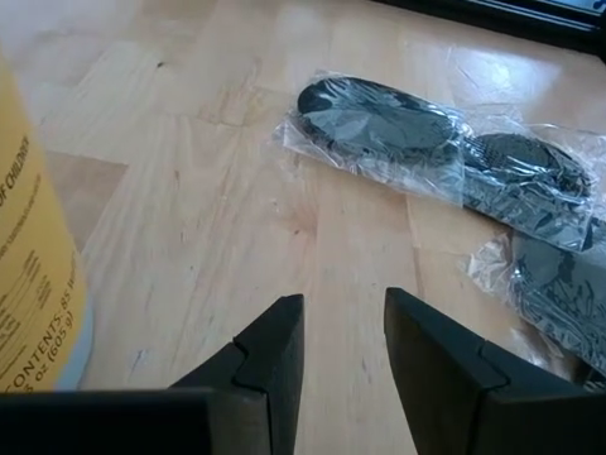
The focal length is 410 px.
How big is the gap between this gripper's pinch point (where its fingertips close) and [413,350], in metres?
0.029

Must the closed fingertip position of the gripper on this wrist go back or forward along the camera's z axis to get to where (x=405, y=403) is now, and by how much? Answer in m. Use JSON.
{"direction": "back", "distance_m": 0.019}

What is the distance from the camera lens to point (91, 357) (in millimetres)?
134

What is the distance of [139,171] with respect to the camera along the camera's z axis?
19.3 cm

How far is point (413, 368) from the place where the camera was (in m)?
0.084

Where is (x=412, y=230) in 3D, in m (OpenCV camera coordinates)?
(0.054, 0.002, 0.201)

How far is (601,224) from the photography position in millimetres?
212

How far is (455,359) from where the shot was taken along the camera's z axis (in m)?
0.067

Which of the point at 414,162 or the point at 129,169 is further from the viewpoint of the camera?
the point at 414,162

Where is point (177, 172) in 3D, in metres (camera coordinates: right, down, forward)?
(-0.060, -0.026, 0.197)

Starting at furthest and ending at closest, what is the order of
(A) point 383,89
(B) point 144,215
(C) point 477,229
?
(A) point 383,89 → (C) point 477,229 → (B) point 144,215

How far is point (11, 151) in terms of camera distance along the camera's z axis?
7.6 centimetres

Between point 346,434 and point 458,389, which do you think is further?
point 346,434

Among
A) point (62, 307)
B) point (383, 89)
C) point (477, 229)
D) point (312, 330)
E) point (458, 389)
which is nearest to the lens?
point (458, 389)

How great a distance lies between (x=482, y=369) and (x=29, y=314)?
0.092m

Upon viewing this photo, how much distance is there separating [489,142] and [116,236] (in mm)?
214

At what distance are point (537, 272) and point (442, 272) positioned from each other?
1.74 inches

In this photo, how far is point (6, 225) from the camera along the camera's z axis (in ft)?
0.250

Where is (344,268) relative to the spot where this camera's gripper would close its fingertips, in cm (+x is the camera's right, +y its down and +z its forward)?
(0.8, -0.2, 6.9)

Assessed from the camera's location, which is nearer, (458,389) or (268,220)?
(458,389)

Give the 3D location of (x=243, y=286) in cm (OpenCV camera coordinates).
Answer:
(-2.4, 2.3, 16.3)

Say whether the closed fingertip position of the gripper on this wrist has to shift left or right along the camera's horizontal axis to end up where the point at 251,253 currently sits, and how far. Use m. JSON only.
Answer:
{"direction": "left", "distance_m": 0.032}

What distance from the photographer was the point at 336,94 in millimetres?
254

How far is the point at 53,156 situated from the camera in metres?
0.189

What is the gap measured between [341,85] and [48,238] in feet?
0.694

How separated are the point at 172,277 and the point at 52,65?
16.3 cm

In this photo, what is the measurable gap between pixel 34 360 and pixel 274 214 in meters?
0.116
